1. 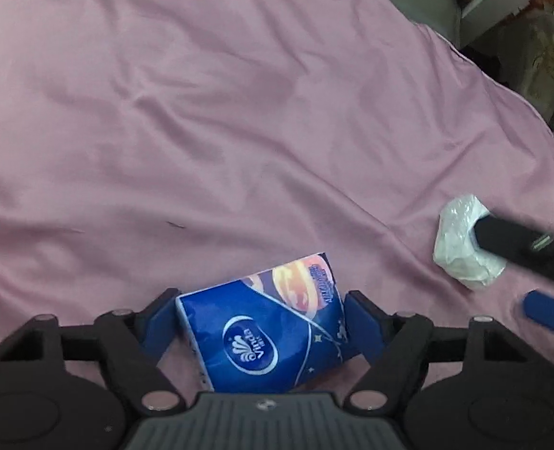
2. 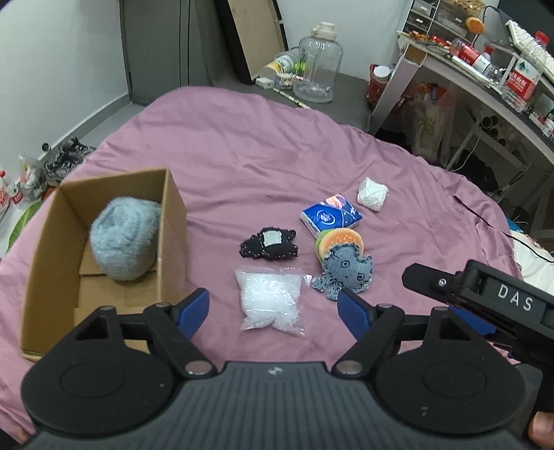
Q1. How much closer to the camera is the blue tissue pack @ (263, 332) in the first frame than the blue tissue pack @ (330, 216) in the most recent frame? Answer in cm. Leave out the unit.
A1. 21.4

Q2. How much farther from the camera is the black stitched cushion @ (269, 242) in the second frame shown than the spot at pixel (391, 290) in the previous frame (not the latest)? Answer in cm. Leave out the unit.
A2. 13.1

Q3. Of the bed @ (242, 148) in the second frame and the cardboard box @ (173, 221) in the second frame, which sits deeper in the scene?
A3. bed

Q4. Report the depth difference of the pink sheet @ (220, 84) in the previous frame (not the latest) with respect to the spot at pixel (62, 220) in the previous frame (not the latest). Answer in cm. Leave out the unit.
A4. 4.7

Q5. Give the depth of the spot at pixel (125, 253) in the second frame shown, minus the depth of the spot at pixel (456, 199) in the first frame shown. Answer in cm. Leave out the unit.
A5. 4.3

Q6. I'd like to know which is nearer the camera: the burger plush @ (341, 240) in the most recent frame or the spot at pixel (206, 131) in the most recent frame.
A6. burger plush @ (341, 240) in the most recent frame

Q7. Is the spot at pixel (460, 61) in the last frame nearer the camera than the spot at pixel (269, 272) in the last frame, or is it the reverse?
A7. spot at pixel (269, 272) in the last frame

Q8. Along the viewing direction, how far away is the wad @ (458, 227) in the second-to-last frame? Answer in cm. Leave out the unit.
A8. 17.1

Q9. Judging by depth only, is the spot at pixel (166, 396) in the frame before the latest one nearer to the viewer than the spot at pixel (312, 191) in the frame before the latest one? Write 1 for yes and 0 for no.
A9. 1

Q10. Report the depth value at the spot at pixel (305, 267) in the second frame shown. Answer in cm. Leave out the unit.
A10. 30.8

